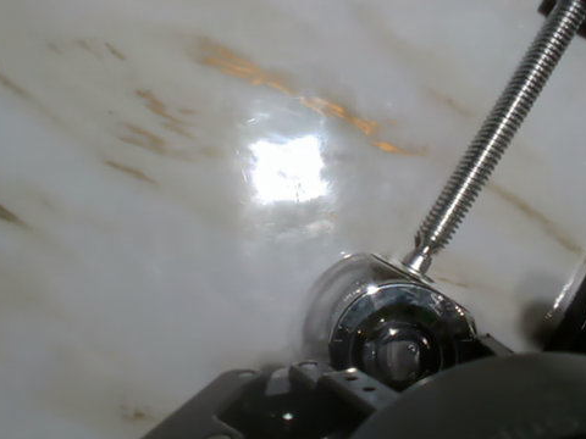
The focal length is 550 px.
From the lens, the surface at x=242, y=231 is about 11.3in away.
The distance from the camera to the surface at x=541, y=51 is 10.4in.
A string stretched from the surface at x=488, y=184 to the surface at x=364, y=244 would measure 2.8in.
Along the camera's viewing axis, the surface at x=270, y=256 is 11.2in out.
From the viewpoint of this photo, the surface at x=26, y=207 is 11.4in away.
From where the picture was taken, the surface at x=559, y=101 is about 11.2in away.
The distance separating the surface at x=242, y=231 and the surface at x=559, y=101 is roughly 7.0in.
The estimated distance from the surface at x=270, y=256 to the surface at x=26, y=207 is 5.0in.
